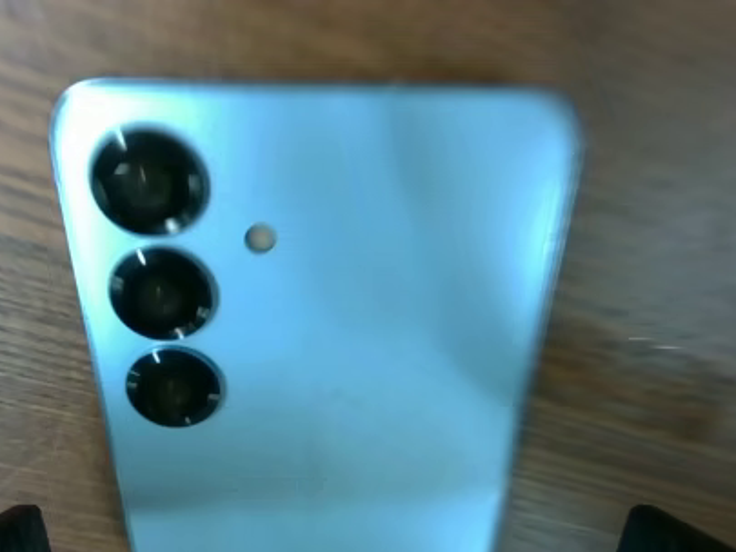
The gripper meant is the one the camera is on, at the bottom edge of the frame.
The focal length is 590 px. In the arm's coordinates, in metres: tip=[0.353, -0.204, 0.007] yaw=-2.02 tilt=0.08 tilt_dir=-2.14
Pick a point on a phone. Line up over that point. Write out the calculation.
Phone: pixel (320, 226)
Spot straight below the gripper: (328, 483)
Offset right in the picture ~ -0.001 m
Offset up in the picture ~ 0.048 m
Picture right, in the arm's axes = (cos(yaw), sin(yaw)) = (cos(-2.02), sin(-2.02)) = (-0.434, -0.901)
Picture up, in the arm's axes = (-sin(yaw), cos(yaw)) = (0.901, -0.434)
Move = offset right * picture right + offset up * picture up = -0.001 * (-0.434, -0.901) + 0.048 * (0.901, -0.434) = (0.044, -0.020) m
New position = tip + move = (0.353, -0.204) + (0.044, -0.020) = (0.397, -0.224) m
Distance to move = sqrt(0.044**2 + (-0.020)**2) = 0.048 m
Already lined up (within 0.02 m)? 0.048 >= 0.02, so no
